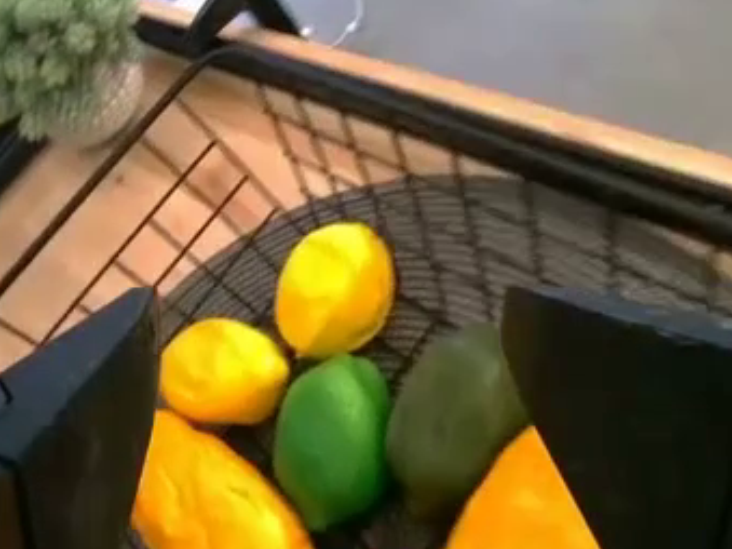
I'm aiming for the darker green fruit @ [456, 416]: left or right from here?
right
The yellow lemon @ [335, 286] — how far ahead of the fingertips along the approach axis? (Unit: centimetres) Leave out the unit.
19.0
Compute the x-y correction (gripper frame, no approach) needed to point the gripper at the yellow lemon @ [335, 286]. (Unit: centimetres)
right: 1.8 / down: 9.7
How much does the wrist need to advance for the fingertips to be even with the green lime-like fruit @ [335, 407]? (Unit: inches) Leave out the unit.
5.6
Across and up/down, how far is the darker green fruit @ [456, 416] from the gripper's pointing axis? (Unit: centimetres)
right: 5.8 / down: 11.4
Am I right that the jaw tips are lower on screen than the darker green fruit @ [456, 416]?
no
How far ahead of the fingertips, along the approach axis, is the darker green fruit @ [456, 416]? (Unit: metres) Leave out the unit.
0.120
